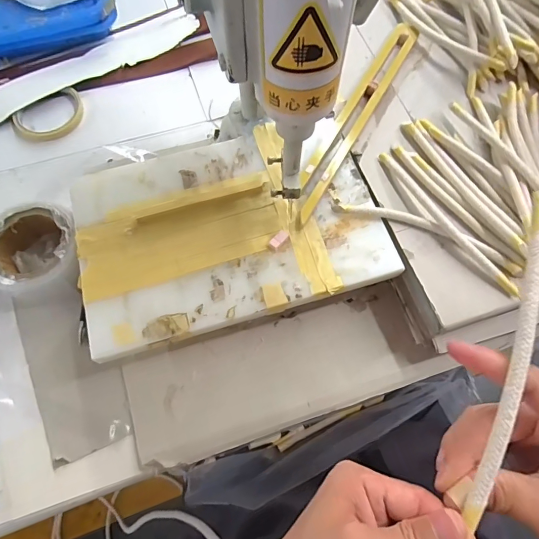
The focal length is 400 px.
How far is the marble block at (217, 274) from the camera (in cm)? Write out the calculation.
Endpoints: (87, 322), (387, 237)
True span ≈ 31.2 cm
Span in pixels = √((387 − 87)² + (322 − 237)²) = 312 px
Distance = focal length × true span ÷ span in pixels = 400 × 31.2 ÷ 312 = 40.0 cm
